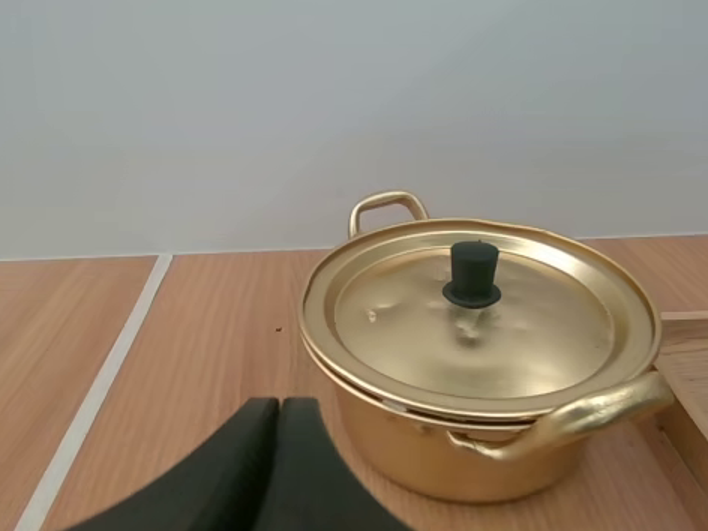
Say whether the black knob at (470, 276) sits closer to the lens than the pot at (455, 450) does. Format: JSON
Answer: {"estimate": false}
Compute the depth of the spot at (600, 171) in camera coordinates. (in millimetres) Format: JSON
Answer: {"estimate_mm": 471}
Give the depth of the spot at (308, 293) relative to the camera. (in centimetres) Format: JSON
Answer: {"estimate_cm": 30.0}
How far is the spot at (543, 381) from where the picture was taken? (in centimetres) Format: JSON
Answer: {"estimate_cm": 23.8}
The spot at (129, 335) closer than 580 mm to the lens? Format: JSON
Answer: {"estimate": true}
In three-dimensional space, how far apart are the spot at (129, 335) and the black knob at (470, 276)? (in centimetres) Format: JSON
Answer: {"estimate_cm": 24.6}
